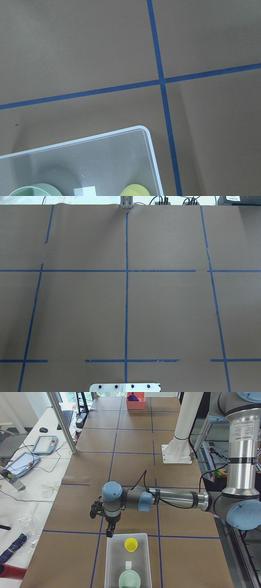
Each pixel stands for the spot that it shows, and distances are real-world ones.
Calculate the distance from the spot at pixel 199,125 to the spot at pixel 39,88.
33.5 cm

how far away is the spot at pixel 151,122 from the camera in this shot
37.1 cm

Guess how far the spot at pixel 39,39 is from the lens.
40.6 cm

